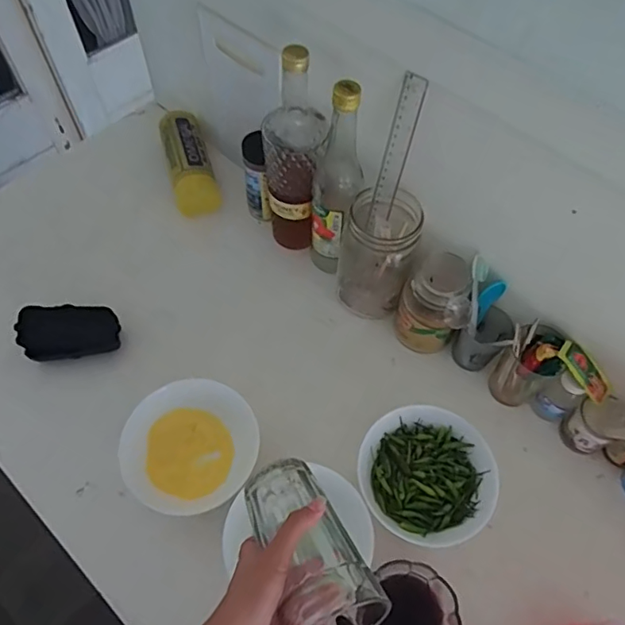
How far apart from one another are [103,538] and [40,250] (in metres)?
0.392

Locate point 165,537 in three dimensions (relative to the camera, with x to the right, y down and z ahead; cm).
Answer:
(-15.1, 23.1, 54.4)

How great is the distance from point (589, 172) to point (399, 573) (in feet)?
1.570

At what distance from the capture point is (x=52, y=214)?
73.8cm

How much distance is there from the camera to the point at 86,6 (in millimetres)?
1521

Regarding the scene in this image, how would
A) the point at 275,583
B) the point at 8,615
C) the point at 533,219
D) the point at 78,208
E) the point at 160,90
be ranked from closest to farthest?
the point at 275,583
the point at 533,219
the point at 78,208
the point at 160,90
the point at 8,615

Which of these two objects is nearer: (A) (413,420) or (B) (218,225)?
(A) (413,420)

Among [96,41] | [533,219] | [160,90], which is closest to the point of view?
[533,219]

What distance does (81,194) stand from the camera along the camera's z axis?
748 millimetres

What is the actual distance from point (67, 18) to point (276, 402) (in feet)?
4.567

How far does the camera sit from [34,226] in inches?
28.81

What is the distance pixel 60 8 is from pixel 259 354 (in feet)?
4.298

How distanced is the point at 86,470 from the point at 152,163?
1.457 ft

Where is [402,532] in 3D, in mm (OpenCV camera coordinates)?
(92, 226, 541)

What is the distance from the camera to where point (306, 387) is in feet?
2.356

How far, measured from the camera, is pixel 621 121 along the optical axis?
1.820ft

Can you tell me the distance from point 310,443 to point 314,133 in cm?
39.0

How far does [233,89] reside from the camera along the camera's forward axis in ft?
2.382

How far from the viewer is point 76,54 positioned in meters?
1.566

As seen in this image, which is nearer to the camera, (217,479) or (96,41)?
(217,479)

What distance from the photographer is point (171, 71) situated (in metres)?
0.826

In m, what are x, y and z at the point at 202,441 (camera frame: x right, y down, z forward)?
(-0.126, 0.147, 0.604)
